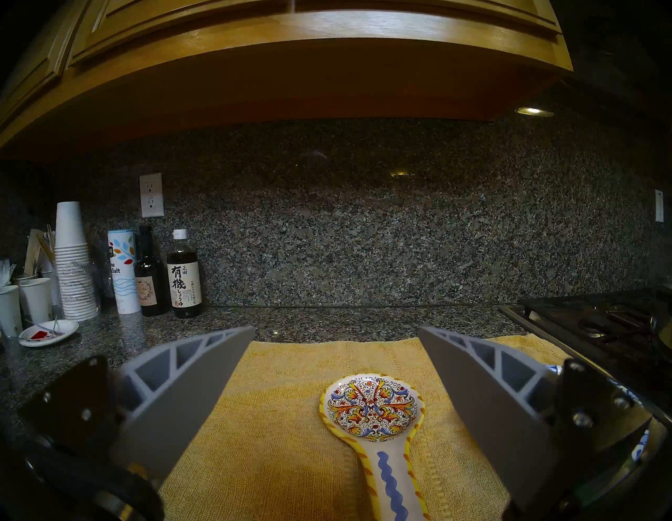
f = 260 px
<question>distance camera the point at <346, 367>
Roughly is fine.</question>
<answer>365 millimetres</answer>
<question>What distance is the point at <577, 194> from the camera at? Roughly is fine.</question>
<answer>576 millimetres</answer>
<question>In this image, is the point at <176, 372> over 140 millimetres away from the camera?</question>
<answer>Nope</answer>
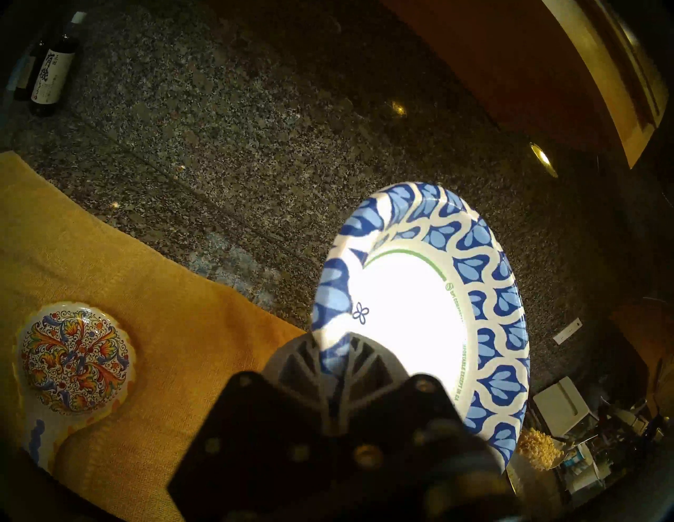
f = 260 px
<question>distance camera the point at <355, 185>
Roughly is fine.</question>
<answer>481 millimetres</answer>
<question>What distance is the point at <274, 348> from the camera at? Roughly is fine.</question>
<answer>332 millimetres</answer>
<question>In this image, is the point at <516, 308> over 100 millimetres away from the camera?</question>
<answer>Yep</answer>
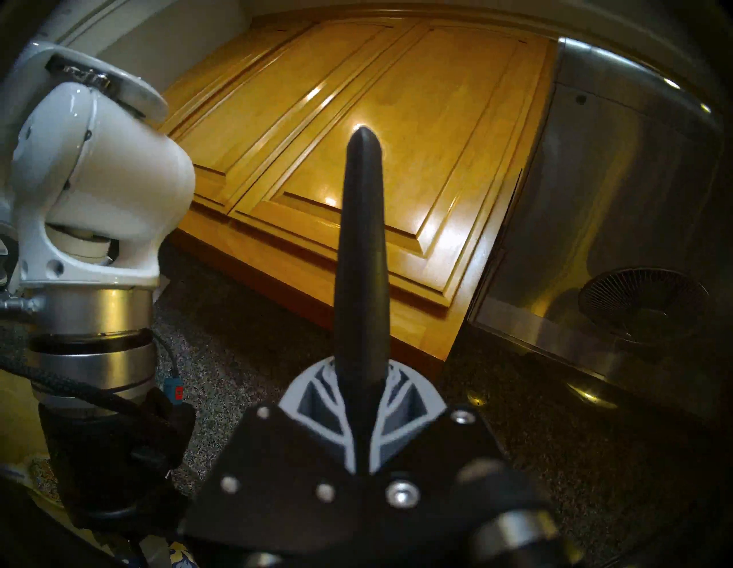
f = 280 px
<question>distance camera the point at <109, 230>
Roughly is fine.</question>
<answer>145 millimetres</answer>
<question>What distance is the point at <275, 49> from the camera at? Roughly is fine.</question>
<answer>833 millimetres</answer>
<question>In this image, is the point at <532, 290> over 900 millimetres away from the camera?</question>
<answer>Nope</answer>
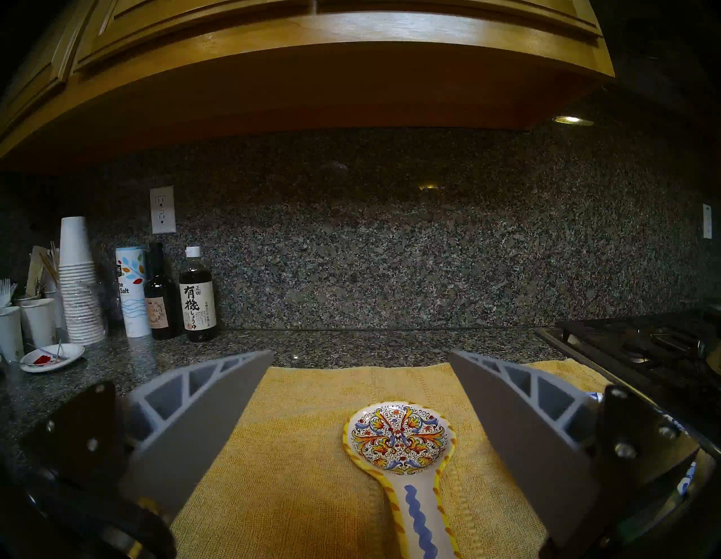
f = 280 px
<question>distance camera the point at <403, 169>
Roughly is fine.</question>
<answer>584 millimetres</answer>
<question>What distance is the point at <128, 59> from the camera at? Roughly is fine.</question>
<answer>296 millimetres</answer>
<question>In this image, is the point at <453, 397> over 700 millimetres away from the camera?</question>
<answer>Nope</answer>
